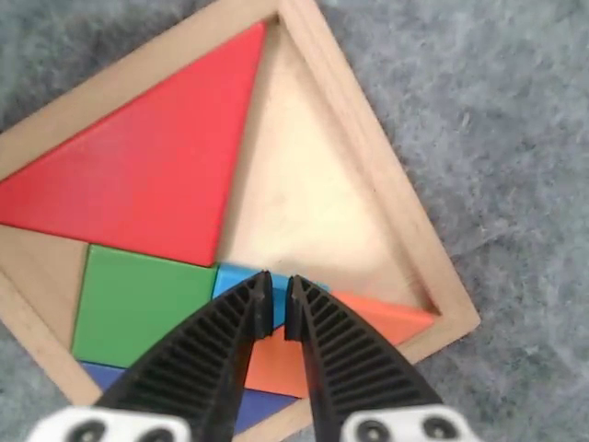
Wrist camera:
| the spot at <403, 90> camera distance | 12.6 cm |
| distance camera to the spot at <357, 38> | 12.2 cm |
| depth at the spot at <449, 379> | 14.6 cm |
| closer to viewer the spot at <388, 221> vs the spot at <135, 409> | The spot at <135, 409> |
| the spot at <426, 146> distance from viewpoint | 13.0 cm |
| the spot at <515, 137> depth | 13.2 cm |
